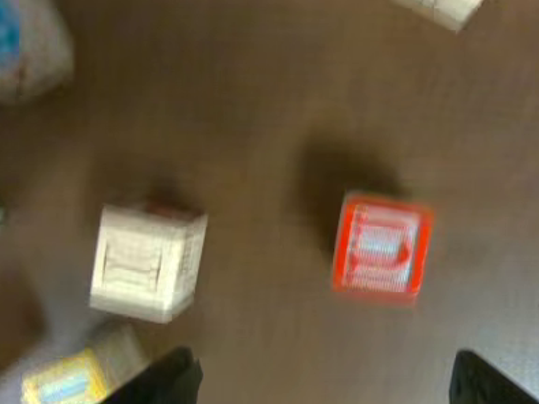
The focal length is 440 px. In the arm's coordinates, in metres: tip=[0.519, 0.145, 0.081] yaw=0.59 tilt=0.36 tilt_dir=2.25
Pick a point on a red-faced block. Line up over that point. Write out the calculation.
Red-faced block: pixel (380, 246)
Going straight down, the gripper lands at: (329, 277)
Offset right in the picture ≈ 0.018 m
Offset up in the picture ≈ 0.018 m
Picture right, in the arm's axes = (cos(yaw), sin(yaw)) = (cos(0.59), sin(0.59)) = (0.831, 0.556)
Picture up, in the arm's axes = (-sin(yaw), cos(yaw)) = (-0.556, 0.831)
Move = offset right * picture right + offset up * picture up = 0.018 * (0.831, 0.556) + 0.018 * (-0.556, 0.831) = (0.005, 0.025) m
Goal = tip + move = (0.519, 0.145) + (0.005, 0.025) = (0.524, 0.170) m
Distance to move = sqrt(0.005^2 + 0.025^2) = 0.025 m
Lined up before moving (within 0.02 m)? 0.025 >= 0.02, so no
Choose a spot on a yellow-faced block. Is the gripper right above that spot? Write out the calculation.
Yellow-faced block: pixel (73, 388)
Going straight down, the gripper lands at: (329, 277)
Offset right in the picture ≈ -0.094 m
Offset up in the picture ≈ -0.036 m
Picture right, in the arm's axes = (cos(yaw), sin(yaw)) = (cos(0.59), sin(0.59)) = (0.831, 0.556)
Picture up, in the arm's axes = (-sin(yaw), cos(yaw)) = (-0.556, 0.831)
Move = offset right * picture right + offset up * picture up = -0.094 * (0.831, 0.556) + (-0.036) * (-0.556, 0.831) = (-0.058, -0.082) m
Goal = tip + move = (0.519, 0.145) + (-0.058, -0.082) = (0.461, 0.063) m
Distance to move = sqrt((-0.058)^2 + (-0.082)^2) = 0.100 m
Lined up (within 0.02 m)? 0.100 >= 0.02, so no
